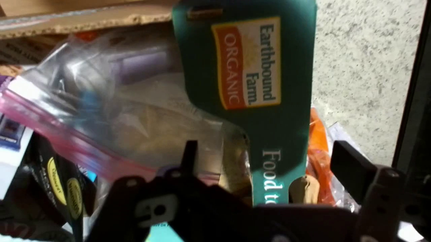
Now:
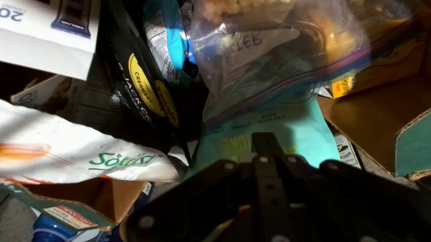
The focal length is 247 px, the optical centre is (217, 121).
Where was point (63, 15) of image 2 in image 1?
[0, 130]
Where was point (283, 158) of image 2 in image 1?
on the gripper
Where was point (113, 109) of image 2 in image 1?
[22, 176]
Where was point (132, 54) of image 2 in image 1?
[52, 157]
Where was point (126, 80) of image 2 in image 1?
[43, 169]
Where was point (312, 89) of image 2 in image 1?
hidden
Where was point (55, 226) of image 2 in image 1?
out of view
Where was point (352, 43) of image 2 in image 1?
hidden
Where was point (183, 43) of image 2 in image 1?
hidden
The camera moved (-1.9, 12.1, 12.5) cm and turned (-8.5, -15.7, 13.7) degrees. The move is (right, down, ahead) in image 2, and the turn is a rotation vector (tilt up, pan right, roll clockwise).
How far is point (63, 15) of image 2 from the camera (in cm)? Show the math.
Match in image 1: (0, 130)
Lens distortion: small
Corrected for the turn = (0, 130) rotated by (8.5, 15.7, -13.7) degrees = (102, 130)
Shift in y = 130 − 15 = 115 px
Pixels from centre = 130 − 121 = 9 px
Depth = (focal length × move down − pixels from centre × move ahead) / shift = (247 × 12.1 − 9 × 12.5) / 115 = (2988.7 − 112.5) / 115 = 2876.2 / 115 = 25.0 cm
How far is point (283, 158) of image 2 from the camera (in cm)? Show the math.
Match in image 1: it moves with the camera, so can't triangulate
Depth by eye ≈ 12.9 cm
